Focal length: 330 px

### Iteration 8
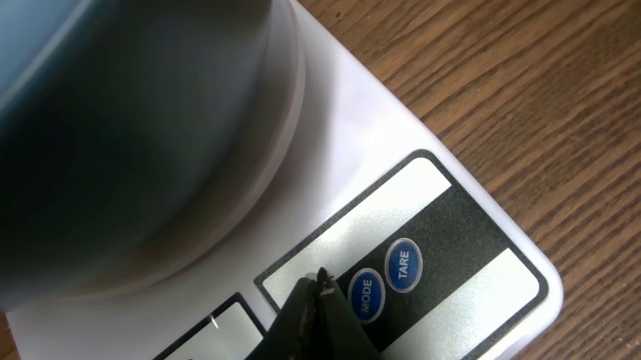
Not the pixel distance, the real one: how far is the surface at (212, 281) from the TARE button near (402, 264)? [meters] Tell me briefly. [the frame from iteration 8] The distance is about 0.059 metres.
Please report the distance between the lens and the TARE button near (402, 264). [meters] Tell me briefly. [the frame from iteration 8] I'd estimate 0.096 metres.

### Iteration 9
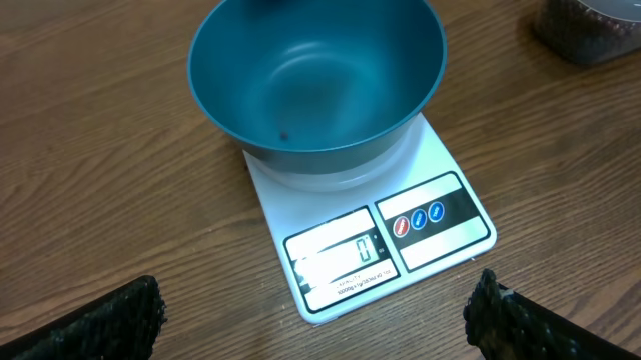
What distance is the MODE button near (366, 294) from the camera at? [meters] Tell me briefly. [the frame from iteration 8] I'd say 0.096 metres.
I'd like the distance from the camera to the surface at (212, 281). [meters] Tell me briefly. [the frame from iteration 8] Around 0.102 metres.
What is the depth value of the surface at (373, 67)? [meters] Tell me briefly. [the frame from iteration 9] I'd estimate 0.278 metres.
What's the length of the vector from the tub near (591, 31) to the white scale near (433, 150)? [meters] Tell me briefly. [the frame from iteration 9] My estimate is 0.177 metres.
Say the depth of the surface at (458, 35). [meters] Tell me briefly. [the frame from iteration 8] 0.134 metres.
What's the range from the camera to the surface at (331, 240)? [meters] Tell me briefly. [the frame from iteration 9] Close to 0.234 metres.
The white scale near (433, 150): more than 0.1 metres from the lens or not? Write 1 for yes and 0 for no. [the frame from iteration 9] 1
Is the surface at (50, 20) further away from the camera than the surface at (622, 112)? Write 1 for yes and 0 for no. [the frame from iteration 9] 1
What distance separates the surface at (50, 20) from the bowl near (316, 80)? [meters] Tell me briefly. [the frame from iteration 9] 0.390 metres or so.
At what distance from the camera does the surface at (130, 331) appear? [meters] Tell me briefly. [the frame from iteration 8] It's 0.102 metres away.
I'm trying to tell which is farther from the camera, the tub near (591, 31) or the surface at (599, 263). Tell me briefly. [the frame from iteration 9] I'd go with the tub near (591, 31).
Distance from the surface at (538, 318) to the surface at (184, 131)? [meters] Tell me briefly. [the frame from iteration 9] They're about 0.314 metres apart.
